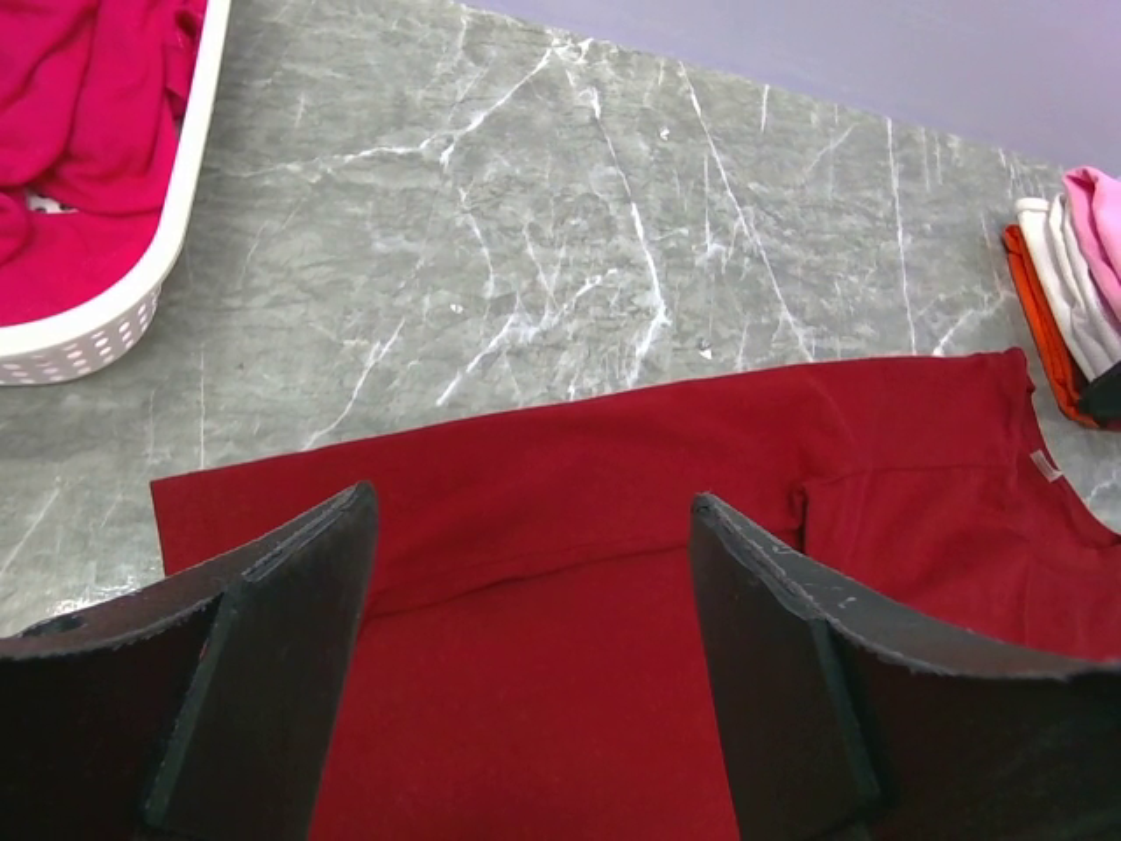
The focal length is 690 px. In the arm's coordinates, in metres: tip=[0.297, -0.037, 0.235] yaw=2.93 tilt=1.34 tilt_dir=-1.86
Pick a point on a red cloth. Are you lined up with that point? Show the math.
Red cloth: pixel (528, 696)
Going straight down, the gripper lands at: (389, 640)
Offset right in the image ≈ 0.073 m
Offset up in the image ≈ -0.023 m
Image right, in the arm's axes = (cos(yaw), sin(yaw)) = (cos(2.93), sin(2.93)) = (-0.978, 0.210)
Image up, in the arm's axes = (-sin(yaw), cos(yaw)) = (-0.210, -0.978)
Move = offset right × image right + offset up × image up = 0.073 × (-0.978, 0.210) + (-0.023) × (-0.210, -0.978) = (-0.067, 0.038) m
Target = tip + move = (0.297, -0.037) + (-0.067, 0.038) = (0.230, 0.001) m
Distance to move = √((-0.067)² + 0.038²) = 0.077 m
Lined up (within 0.02 m)? 0.077 ≥ 0.02, so no
